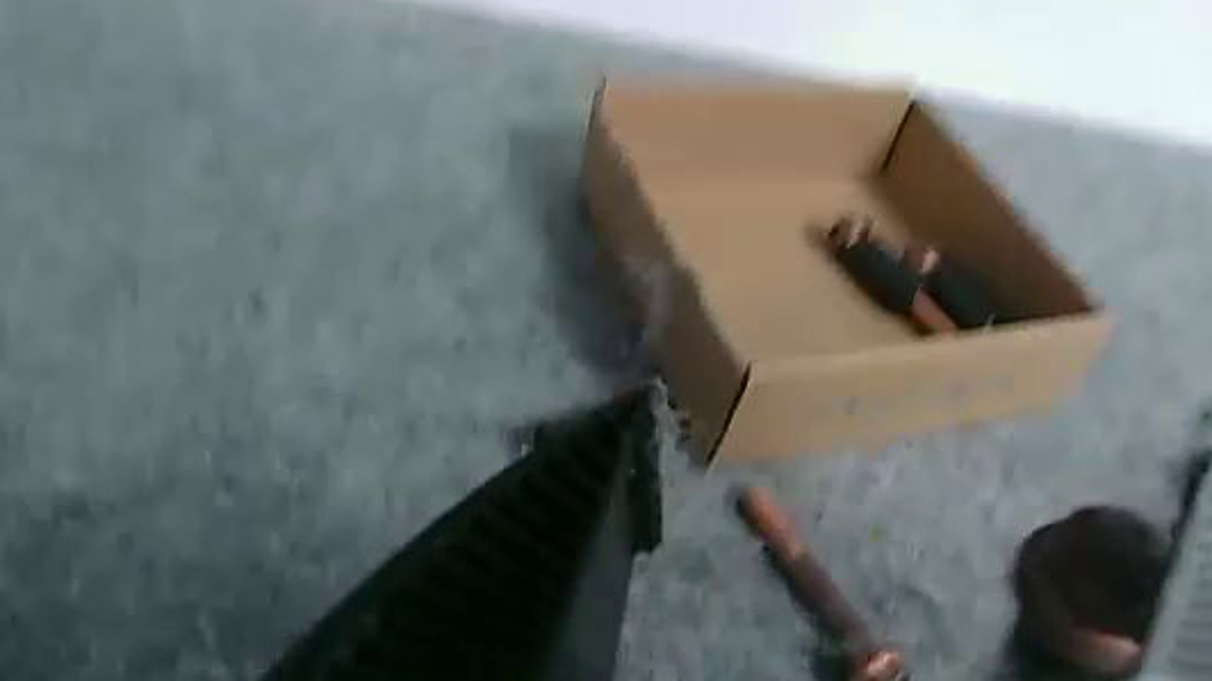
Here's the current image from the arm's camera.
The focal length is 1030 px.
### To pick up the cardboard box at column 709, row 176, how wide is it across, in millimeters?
169 mm

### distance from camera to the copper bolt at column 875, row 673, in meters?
0.282 m

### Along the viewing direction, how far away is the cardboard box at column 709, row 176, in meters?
0.451 m

